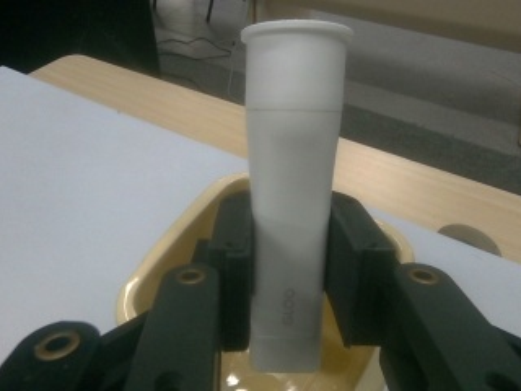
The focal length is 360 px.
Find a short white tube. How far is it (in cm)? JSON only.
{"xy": [295, 48], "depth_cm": 7.4}
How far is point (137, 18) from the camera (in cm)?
125.0
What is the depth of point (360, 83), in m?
1.696
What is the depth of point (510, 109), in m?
1.556
